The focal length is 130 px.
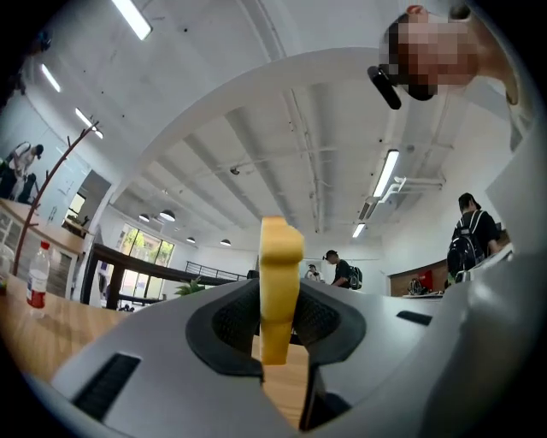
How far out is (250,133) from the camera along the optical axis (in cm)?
242.1

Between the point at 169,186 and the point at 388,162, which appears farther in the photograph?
the point at 169,186

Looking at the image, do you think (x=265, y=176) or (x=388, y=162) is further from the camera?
(x=265, y=176)

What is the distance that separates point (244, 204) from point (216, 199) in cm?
126.0

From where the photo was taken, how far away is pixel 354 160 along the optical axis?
7.782 ft

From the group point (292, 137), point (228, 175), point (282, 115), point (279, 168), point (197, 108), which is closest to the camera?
point (197, 108)

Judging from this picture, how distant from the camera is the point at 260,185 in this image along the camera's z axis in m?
4.01

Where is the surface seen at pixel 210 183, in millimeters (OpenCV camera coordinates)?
(-2136, -1163, 4149)

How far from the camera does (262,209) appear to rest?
5394 mm

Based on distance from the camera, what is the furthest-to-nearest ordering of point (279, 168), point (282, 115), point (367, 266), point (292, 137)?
point (367, 266)
point (279, 168)
point (292, 137)
point (282, 115)

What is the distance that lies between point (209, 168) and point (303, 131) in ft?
8.85

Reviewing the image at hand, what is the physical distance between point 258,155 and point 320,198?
6.942ft

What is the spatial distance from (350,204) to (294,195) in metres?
1.84

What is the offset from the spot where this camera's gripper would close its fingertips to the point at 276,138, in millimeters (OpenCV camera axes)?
(76, -1710, 2354)

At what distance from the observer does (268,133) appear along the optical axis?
2.38m

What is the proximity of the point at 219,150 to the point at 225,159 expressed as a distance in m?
0.30

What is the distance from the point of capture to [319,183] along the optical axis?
3.15 meters

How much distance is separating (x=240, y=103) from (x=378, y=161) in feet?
9.49

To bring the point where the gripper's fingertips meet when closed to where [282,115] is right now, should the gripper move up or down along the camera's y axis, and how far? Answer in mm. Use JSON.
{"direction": "up", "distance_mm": 1917}

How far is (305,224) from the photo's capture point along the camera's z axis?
5854 millimetres

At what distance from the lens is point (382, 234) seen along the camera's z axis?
457.6 cm

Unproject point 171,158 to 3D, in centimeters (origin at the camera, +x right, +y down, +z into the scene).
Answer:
(-312.1, -180.6, 319.3)

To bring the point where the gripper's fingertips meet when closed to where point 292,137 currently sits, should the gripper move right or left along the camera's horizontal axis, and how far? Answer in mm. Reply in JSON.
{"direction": "right", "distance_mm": 405}

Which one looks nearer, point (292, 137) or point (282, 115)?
point (282, 115)

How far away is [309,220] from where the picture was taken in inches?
213.12

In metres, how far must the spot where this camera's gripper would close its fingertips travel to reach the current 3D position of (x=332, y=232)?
6.25

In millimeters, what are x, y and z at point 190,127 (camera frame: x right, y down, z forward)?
(-755, -820, 928)
